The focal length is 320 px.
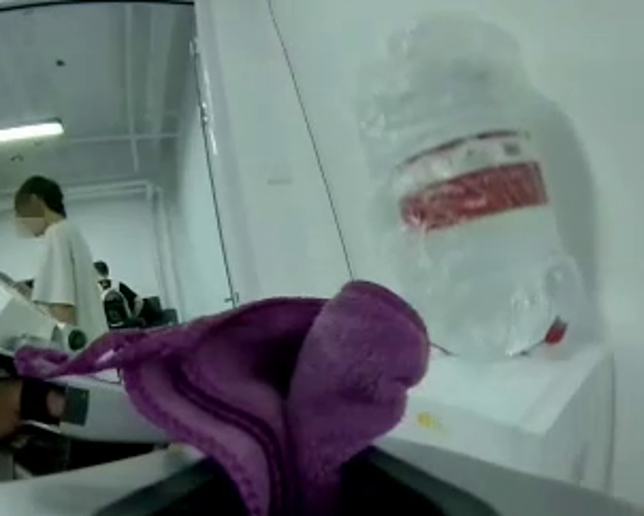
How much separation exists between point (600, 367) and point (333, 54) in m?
0.94

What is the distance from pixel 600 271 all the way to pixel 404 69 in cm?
40.2

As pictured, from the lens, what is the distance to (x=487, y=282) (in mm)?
357

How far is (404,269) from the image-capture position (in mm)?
435

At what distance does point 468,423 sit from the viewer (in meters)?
0.33

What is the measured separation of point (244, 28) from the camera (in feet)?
3.73

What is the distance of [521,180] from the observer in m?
0.34

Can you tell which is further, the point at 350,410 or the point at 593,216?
the point at 593,216

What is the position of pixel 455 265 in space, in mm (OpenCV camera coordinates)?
(157, 8, 364)

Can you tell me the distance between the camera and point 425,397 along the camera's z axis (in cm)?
38.6

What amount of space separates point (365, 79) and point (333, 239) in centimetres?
56.4

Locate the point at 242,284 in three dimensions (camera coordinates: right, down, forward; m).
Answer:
(-0.263, 0.088, 1.034)

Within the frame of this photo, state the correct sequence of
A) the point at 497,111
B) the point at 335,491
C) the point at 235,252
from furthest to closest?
the point at 235,252
the point at 497,111
the point at 335,491

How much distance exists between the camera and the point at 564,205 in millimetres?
431

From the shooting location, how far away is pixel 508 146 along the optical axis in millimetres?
345

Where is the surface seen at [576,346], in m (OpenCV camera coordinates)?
(0.346, 0.118, 0.366)

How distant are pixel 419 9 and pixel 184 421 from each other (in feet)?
2.63

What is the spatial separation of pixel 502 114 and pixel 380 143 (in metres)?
0.16

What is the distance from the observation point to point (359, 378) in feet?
0.28

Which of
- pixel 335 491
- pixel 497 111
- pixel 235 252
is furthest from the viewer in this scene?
pixel 235 252

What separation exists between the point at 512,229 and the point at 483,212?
0.133 feet

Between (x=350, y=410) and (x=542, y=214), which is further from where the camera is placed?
(x=542, y=214)

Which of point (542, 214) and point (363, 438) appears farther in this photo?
point (542, 214)
